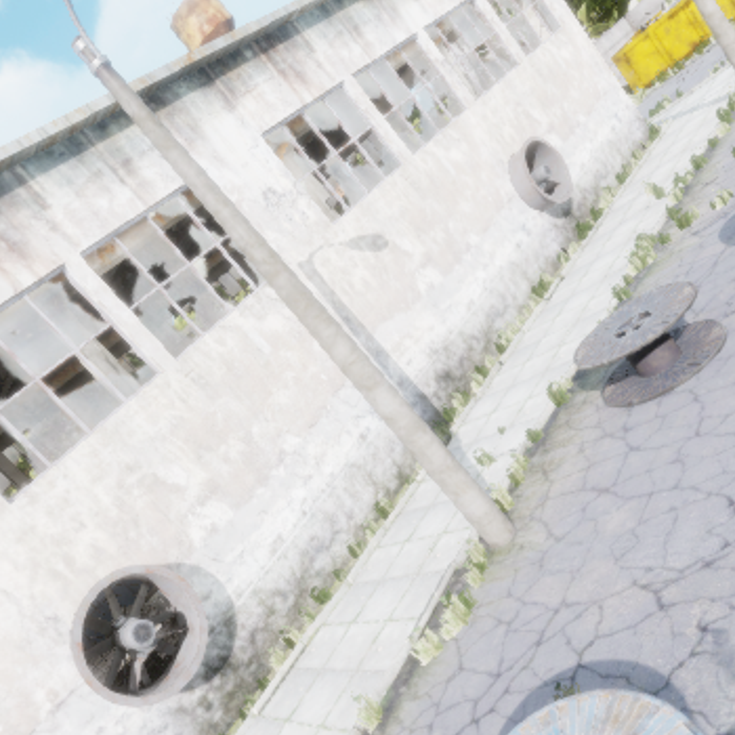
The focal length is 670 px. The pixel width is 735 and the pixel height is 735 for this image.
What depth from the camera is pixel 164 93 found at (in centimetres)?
1509

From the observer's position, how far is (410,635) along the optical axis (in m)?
9.37

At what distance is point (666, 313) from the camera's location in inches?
427

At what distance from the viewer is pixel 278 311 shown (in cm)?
1482

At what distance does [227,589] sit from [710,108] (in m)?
23.5

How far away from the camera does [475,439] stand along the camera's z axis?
47.7 ft

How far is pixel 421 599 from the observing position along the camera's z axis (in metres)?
10.4

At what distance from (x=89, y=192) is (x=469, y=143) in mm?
11931

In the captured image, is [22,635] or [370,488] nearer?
[22,635]

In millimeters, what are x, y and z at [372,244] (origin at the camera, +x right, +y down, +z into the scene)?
(63, -2948, 17279)

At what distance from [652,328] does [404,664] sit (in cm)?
628

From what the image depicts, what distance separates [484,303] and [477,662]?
12.3 metres

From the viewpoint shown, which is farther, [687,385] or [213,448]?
[213,448]

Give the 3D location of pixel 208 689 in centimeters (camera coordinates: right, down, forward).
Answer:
(-279, 566, 1099)

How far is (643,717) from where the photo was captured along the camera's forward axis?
4.86 m

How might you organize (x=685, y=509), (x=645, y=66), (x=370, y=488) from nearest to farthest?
(x=685, y=509)
(x=370, y=488)
(x=645, y=66)

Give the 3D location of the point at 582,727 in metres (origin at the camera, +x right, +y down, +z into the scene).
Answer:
(1.70, 2.86, 5.14)

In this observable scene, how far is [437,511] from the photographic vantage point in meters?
12.7

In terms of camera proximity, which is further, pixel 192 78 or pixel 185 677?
pixel 192 78

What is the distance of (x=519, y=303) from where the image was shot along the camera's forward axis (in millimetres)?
20002

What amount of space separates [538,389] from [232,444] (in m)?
6.48

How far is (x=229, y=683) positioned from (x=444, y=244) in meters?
12.5

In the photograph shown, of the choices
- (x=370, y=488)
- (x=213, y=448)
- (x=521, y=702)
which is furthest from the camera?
(x=370, y=488)
